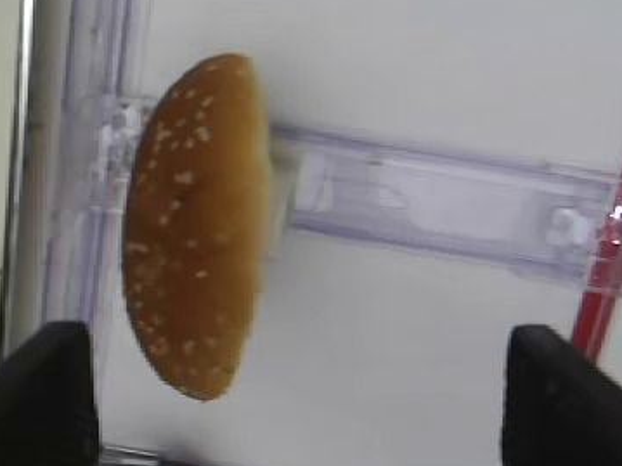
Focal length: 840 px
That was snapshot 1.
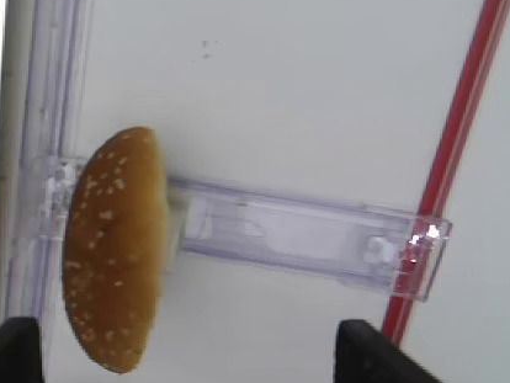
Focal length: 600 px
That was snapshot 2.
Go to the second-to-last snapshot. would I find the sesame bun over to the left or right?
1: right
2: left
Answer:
2
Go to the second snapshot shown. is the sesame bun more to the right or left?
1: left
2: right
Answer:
1
